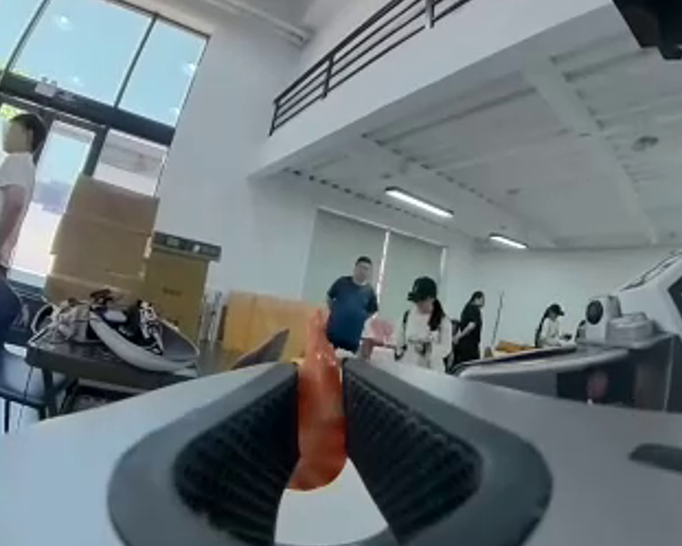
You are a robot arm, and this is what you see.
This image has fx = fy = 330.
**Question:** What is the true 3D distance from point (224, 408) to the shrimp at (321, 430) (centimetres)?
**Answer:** 4 cm

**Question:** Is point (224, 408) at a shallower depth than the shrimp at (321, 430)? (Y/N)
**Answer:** Y

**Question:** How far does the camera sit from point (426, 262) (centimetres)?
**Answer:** 624 cm

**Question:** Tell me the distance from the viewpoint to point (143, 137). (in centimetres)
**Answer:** 378 cm

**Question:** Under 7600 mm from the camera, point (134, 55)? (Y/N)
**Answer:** Y

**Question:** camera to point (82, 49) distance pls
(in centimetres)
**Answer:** 308 cm

